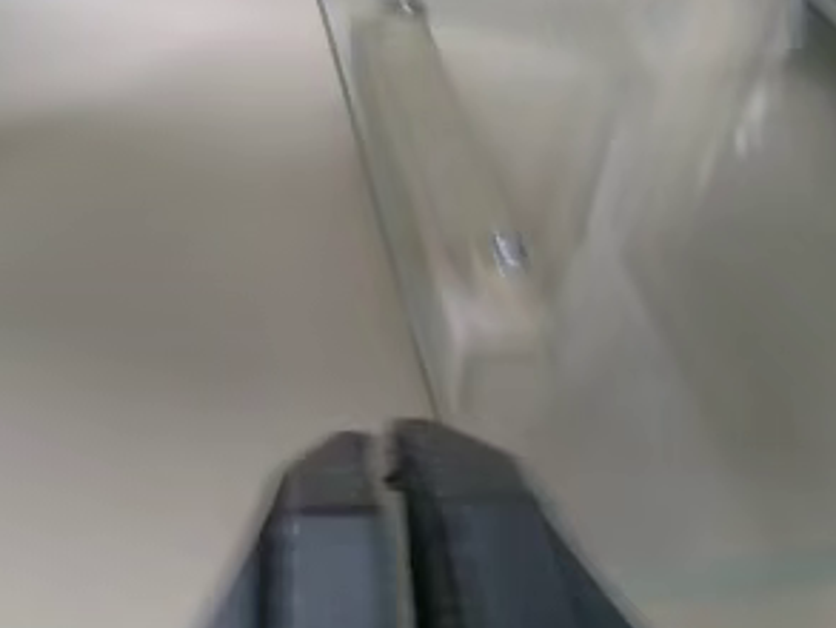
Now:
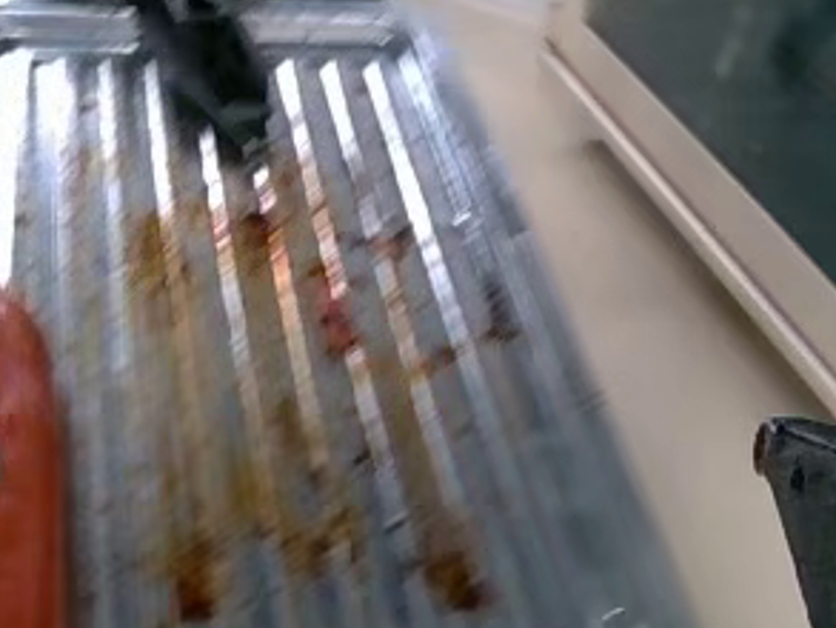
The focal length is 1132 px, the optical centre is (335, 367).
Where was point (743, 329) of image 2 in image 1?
out of view
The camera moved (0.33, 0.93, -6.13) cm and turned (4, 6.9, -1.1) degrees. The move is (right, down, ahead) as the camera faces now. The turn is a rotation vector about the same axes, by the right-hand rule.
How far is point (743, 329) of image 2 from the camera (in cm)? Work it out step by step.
In image 1: out of view, so can't triangulate
Depth ≈ 37.0 cm
